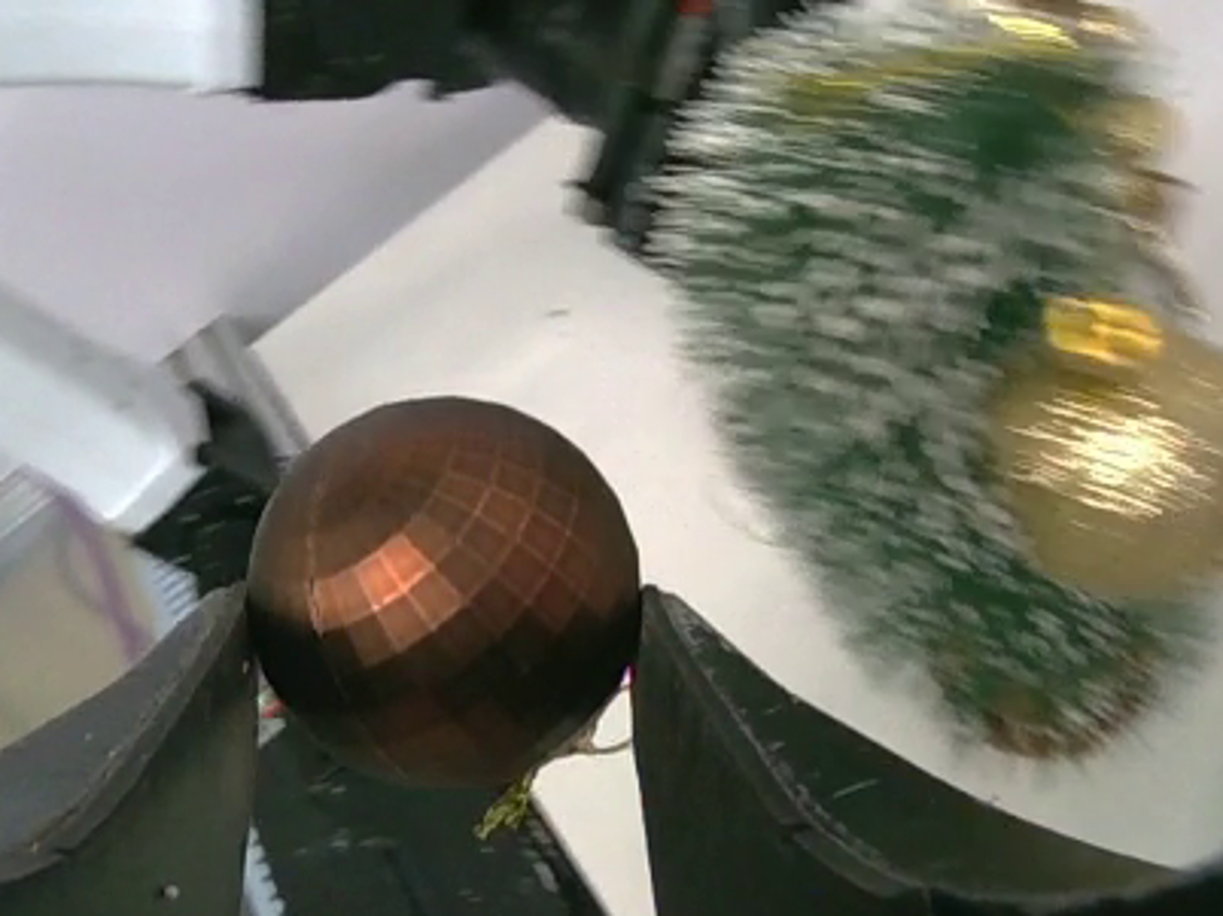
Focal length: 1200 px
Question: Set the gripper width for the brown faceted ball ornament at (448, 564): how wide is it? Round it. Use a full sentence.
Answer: Edge to edge, the brown faceted ball ornament at (448, 564) spans 4 centimeters.

